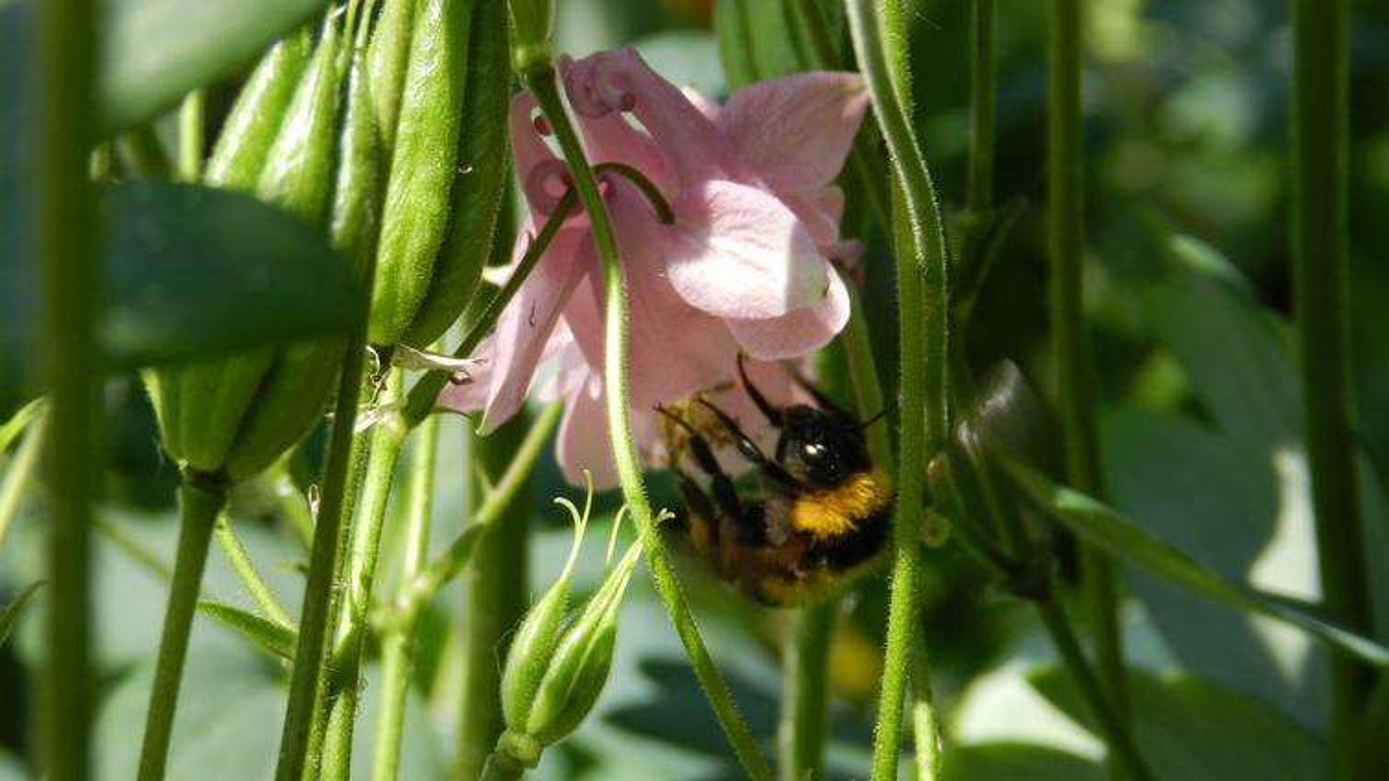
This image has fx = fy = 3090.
How long is the green seed pod seen at <349, 234>? Measure in m.
=> Based on the photo, the length of the green seed pod seen at <349, 234> is estimated at 0.024 m.
How wide does the hand have to open to take the pink flower? Measure in m.
=> A grasp on the pink flower requires a jaw opening of about 0.034 m.
